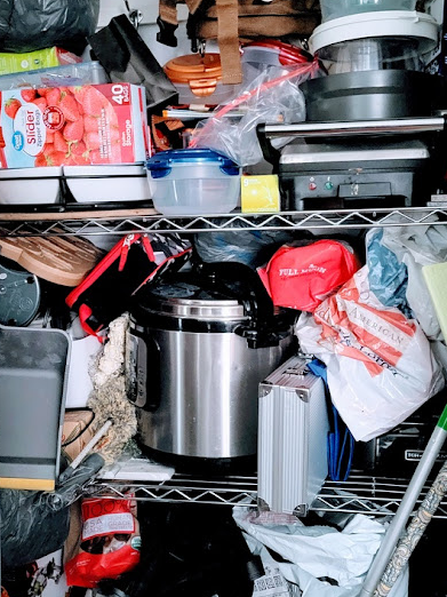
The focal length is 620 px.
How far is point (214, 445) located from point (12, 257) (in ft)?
2.10

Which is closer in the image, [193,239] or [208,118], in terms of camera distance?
[208,118]

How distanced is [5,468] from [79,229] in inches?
22.5

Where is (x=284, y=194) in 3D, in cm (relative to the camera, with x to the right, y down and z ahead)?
(13, -22, 136)

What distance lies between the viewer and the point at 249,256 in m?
1.56

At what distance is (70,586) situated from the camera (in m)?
1.69

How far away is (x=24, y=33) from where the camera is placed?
1.53 metres

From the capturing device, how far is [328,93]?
4.29 ft

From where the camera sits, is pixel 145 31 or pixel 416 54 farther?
pixel 145 31

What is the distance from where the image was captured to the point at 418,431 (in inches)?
54.6

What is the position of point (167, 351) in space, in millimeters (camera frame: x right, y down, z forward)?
(-127, 121, 1407)

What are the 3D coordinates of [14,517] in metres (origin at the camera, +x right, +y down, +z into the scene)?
(-0.45, 0.47, 1.32)

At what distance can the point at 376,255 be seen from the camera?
1.30m

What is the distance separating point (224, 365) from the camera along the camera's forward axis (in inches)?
54.2

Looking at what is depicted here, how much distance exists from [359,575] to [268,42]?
48.3 inches

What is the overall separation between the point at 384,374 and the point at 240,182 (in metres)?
0.51

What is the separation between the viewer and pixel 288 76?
1.41 metres

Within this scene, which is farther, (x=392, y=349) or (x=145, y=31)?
(x=145, y=31)

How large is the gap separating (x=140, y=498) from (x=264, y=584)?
0.36 meters

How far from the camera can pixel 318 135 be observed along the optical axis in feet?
4.26

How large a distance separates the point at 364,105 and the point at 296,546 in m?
0.96
